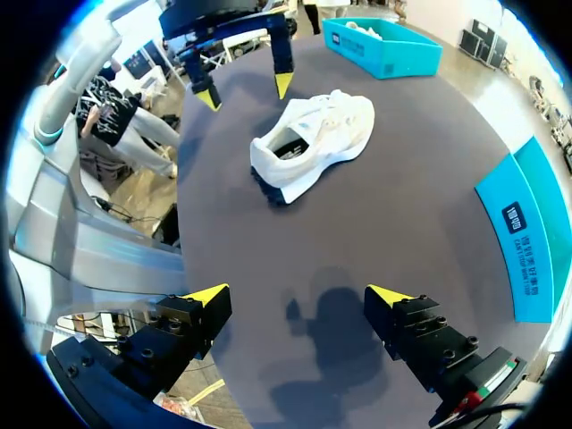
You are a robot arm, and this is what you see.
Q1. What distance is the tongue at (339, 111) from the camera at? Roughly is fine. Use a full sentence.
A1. In this image, the depth of the tongue at (339, 111) is roughly 28 centimeters.

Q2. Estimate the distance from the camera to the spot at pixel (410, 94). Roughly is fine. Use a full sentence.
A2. Along the camera's viewing axis, the spot at pixel (410, 94) is 38 centimeters out.

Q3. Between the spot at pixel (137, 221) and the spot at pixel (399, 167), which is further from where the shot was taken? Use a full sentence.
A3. Of the pair the spot at pixel (399, 167) and the spot at pixel (137, 221), the one farther out is the spot at pixel (137, 221).

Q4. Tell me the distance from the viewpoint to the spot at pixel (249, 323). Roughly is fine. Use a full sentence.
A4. The estimated depth of the spot at pixel (249, 323) from the camera is 28 centimeters.

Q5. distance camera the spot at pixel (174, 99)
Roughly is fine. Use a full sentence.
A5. The distance between the lens and the spot at pixel (174, 99) is 233 centimeters.

